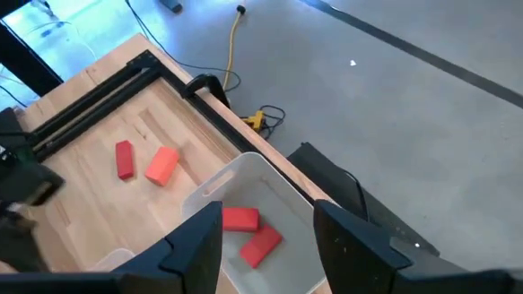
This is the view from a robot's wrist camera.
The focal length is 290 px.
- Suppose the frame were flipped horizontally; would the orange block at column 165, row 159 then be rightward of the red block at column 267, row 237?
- Yes.
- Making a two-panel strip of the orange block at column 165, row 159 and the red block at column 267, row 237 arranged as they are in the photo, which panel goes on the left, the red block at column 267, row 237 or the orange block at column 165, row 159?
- The orange block.
